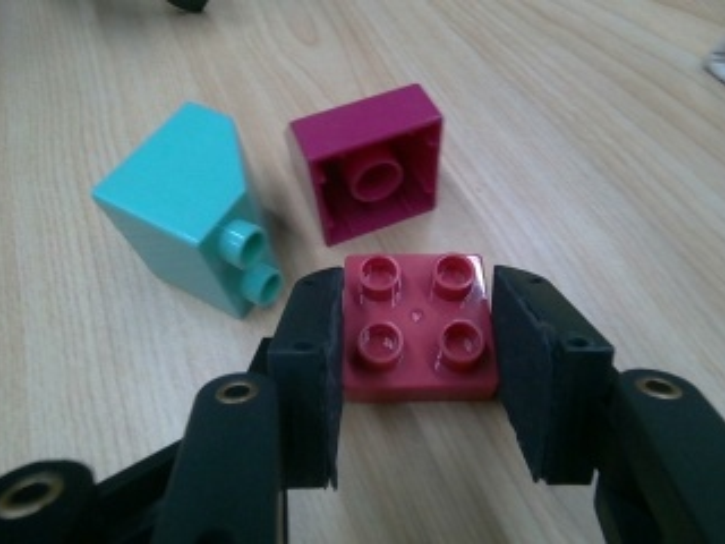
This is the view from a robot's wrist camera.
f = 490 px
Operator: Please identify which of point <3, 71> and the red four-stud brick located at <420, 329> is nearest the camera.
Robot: The red four-stud brick located at <420, 329>
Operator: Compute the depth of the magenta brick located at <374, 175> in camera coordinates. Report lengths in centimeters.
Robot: Roughly 12.1 centimeters
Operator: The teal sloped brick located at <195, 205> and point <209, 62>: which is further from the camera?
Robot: Point <209, 62>
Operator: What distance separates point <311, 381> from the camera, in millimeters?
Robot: Roughly 67 millimeters
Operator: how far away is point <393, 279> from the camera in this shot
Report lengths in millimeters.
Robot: Roughly 94 millimeters
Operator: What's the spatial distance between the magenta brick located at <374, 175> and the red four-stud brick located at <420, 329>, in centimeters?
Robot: Roughly 4.7 centimeters
